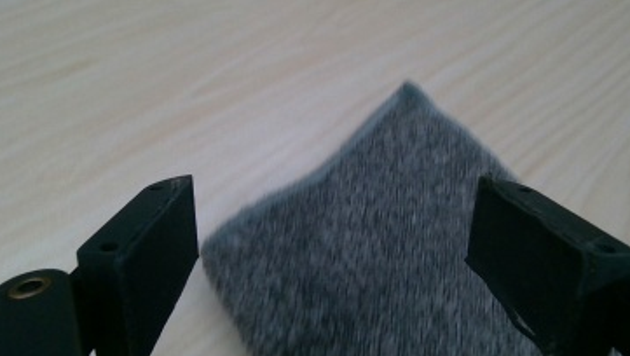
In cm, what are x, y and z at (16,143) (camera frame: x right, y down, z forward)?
(-15.1, -1.7, 18.5)

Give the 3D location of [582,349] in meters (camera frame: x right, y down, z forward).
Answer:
(0.045, 0.029, 0.064)

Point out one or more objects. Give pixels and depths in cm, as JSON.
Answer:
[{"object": "cloth", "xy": [395, 187], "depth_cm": 18.4}]

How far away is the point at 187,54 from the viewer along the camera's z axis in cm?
22.0

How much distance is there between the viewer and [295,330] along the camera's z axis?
142mm

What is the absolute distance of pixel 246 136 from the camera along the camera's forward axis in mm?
194

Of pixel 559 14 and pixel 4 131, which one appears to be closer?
pixel 4 131

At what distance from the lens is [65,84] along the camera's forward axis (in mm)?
205

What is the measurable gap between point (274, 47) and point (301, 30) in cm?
2.2

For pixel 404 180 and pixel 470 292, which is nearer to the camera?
pixel 470 292

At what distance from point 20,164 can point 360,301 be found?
6.86 inches

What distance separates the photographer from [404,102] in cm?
21.0

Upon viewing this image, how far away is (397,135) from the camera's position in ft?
0.653

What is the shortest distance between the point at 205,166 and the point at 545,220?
0.487 feet

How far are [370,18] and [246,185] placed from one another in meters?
0.141

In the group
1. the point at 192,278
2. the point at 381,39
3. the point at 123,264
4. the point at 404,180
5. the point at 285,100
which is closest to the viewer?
the point at 123,264

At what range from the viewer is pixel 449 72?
223 millimetres

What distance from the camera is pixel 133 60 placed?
0.216m
